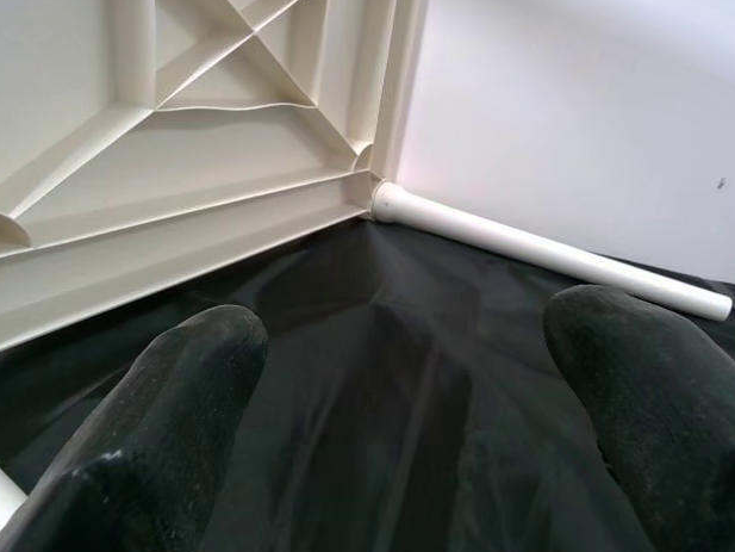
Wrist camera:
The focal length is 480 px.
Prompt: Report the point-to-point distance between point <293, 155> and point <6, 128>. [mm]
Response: 232 millimeters.

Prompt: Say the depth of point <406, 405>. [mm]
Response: 253 millimeters.

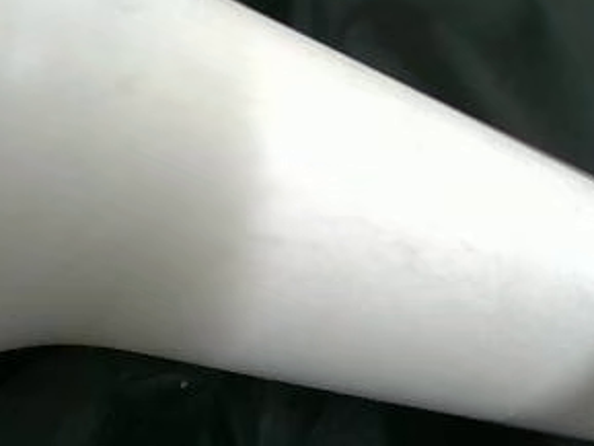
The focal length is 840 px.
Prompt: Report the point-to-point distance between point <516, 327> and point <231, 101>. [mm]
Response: 41 millimeters.

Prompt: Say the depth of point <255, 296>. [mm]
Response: 76 millimeters.

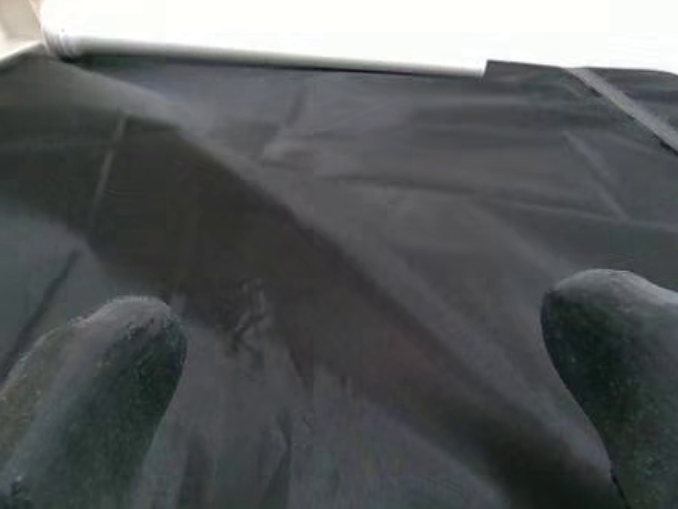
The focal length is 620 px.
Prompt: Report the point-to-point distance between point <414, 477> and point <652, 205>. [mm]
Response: 215 millimeters.

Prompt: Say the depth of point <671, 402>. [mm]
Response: 72 millimeters.

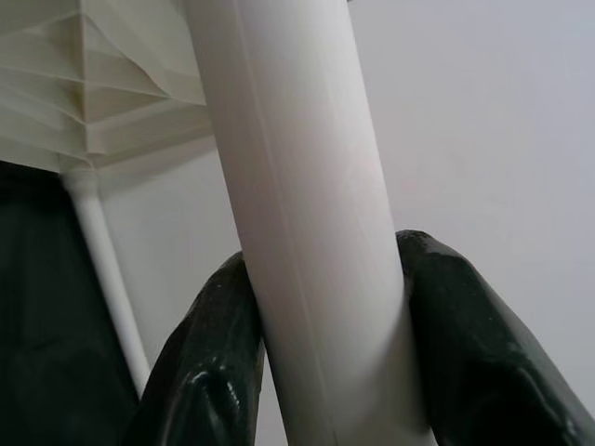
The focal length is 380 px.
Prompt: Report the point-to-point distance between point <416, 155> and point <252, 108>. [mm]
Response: 457 millimeters.

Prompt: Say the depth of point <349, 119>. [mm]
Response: 69 millimeters.

